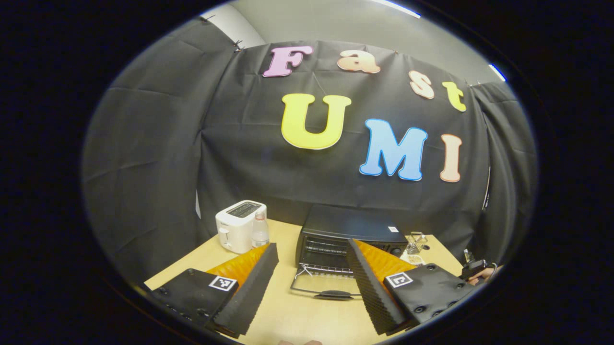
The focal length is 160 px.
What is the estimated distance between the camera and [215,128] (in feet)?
2.54

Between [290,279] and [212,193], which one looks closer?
[290,279]

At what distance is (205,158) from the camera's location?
2.612 feet

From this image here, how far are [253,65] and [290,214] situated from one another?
1117mm

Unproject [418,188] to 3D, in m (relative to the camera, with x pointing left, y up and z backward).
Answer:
(-0.585, -0.083, -0.655)

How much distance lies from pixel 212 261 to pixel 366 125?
0.94 metres

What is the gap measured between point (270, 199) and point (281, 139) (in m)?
0.36

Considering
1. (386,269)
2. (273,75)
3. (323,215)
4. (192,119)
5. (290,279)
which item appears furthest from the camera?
(273,75)

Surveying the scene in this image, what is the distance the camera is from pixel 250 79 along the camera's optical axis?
74.4 cm

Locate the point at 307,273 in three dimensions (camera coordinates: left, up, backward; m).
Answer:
(-0.002, -0.383, -0.420)

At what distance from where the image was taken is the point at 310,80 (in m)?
0.71

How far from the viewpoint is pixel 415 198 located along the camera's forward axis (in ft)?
2.18

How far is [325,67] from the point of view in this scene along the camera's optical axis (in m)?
0.69

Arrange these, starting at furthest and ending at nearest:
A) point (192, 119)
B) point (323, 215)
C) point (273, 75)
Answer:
point (273, 75) → point (192, 119) → point (323, 215)

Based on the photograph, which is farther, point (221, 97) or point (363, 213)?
point (221, 97)

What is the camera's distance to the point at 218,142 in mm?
783

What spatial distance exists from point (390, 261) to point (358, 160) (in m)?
0.65

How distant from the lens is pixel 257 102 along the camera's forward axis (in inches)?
29.52

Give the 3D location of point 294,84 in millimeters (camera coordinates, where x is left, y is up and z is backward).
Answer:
(72, 576, -724)

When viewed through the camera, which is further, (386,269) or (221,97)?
(221,97)

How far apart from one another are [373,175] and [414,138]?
32.5 cm

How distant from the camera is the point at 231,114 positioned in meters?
0.76

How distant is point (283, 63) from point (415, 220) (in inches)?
53.33
